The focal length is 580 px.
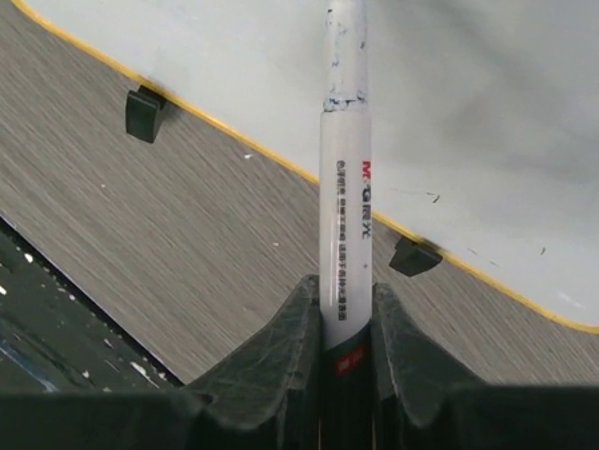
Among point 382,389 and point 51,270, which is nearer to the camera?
point 382,389

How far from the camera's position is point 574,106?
0.421 feet

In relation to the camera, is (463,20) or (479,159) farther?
(479,159)

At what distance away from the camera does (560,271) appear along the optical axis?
21.8 centimetres

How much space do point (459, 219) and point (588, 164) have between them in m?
0.081

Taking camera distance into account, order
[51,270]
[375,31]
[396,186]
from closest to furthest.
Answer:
[375,31], [396,186], [51,270]

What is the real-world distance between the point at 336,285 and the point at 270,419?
0.057 meters

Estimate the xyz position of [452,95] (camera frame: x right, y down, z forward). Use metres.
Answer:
(0.041, -0.035, 0.150)

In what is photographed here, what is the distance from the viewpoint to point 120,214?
0.313m

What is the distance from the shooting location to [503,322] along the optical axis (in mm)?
312

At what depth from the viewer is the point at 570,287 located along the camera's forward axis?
229 millimetres

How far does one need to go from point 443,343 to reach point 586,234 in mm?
157

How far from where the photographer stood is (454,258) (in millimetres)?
268

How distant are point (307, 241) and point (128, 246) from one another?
97 millimetres

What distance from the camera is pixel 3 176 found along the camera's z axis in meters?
0.312

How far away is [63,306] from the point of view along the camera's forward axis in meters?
0.342

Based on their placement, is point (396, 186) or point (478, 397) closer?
point (478, 397)

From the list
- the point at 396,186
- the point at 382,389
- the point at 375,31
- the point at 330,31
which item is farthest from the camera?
the point at 396,186

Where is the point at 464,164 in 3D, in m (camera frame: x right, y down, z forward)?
(0.053, -0.019, 0.181)

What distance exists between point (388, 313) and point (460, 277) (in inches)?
7.95

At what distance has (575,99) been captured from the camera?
0.126 meters

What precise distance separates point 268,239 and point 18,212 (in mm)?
134

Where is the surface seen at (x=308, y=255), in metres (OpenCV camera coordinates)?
(0.006, 0.016, 0.309)
